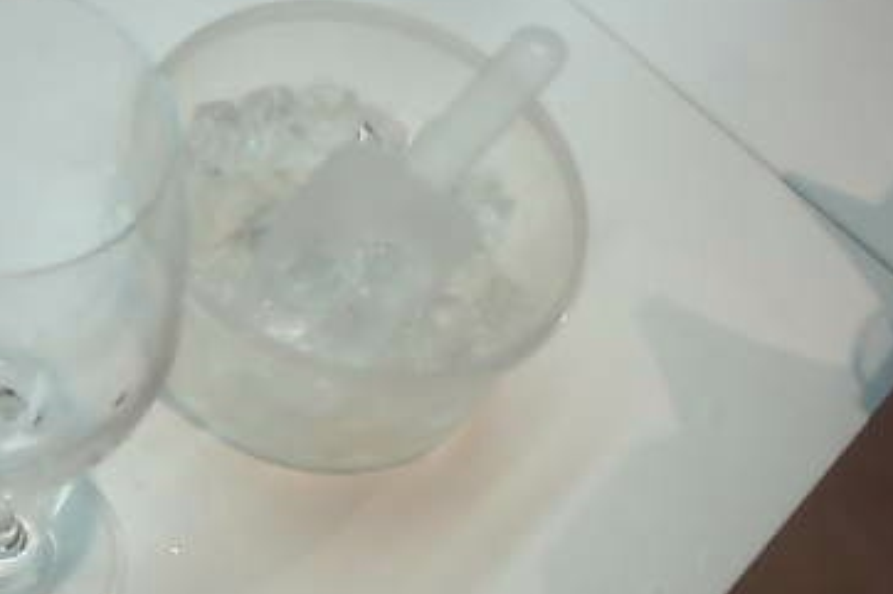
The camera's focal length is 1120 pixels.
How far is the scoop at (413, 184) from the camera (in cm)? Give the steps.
Real span ≈ 4.7 cm
Endpoints: (378, 149), (479, 250)
Span in the image = √((479 - 378)² + (250 - 149)²) = 143 px
Distance from the camera = focal length × real span / span in the image = 1120 × 4.7 / 143 = 36.8 cm
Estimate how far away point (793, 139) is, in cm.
52.4
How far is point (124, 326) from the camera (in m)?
0.196
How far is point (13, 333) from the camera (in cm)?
18.2
